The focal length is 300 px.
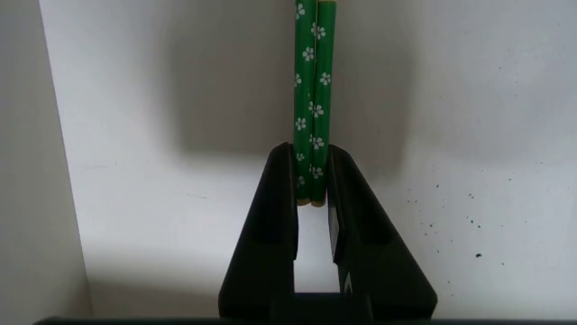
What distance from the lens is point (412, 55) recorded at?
12.6cm

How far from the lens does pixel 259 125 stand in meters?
0.135

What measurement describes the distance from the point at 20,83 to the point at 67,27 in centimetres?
2.8

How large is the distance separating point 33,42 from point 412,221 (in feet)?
0.603

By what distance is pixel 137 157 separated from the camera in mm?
139

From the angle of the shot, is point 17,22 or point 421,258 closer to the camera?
point 17,22

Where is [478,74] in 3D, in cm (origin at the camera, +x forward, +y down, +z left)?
(12.7, -3.8, -8.4)

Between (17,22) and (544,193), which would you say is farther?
(544,193)

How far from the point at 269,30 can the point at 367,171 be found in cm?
7.7

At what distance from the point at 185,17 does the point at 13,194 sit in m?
0.098

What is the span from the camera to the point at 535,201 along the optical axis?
14.3 cm

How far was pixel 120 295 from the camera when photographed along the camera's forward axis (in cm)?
16.8

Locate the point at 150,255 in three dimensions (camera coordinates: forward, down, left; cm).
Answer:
(15.8, 5.1, 7.4)

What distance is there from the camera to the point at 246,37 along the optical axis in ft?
0.405

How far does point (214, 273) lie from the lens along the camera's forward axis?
16.2 cm

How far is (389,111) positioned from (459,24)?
4.5cm

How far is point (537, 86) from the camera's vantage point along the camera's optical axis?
0.419ft

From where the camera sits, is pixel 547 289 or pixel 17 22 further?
pixel 547 289

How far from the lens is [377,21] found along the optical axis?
4.80 inches

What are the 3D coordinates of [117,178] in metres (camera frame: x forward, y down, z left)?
(0.142, 0.008, 0.082)

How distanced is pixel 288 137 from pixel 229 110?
0.098 feet
